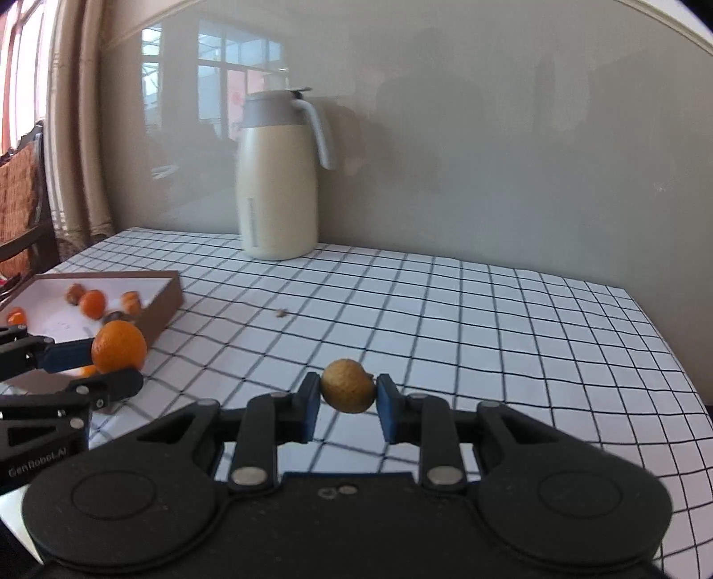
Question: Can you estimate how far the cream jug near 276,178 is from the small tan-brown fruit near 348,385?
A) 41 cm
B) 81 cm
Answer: A)

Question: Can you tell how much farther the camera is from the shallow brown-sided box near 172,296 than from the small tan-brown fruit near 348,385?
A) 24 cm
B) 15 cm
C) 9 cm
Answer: A)

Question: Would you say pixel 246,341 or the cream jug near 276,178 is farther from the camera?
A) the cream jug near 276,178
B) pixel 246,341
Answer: A)

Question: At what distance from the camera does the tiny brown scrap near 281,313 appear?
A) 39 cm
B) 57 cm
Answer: A)

